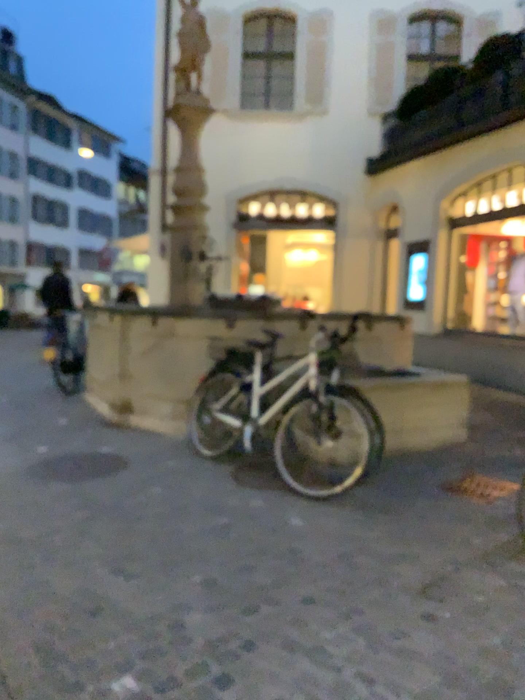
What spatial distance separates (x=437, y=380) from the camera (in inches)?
190

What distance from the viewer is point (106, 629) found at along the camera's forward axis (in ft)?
7.48

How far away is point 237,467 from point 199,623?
1984 millimetres

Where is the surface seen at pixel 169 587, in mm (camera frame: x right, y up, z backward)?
(-399, -1066, -2568)

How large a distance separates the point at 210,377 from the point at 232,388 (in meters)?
0.37

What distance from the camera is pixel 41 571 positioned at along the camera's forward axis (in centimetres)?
272

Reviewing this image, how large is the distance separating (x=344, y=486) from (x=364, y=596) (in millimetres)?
1156

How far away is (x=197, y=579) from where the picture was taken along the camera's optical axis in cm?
264

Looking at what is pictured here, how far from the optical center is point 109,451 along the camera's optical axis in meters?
4.68

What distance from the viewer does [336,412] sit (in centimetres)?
384

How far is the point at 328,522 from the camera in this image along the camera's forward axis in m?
3.28

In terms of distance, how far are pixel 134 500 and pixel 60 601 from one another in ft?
3.65

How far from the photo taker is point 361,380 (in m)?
4.72

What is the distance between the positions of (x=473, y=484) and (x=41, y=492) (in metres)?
2.77

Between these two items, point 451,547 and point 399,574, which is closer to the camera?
point 399,574

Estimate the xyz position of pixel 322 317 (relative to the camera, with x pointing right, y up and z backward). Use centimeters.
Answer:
(44, 18, -425)

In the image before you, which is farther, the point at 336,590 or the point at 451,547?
the point at 451,547

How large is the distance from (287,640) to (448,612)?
686mm

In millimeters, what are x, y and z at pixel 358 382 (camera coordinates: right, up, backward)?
(762, -319, -4660)

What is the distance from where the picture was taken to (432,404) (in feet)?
15.8
